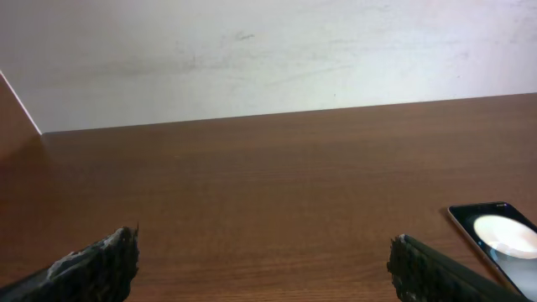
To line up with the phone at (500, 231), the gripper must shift right.
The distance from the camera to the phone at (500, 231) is two hundred eighty-four millimetres.
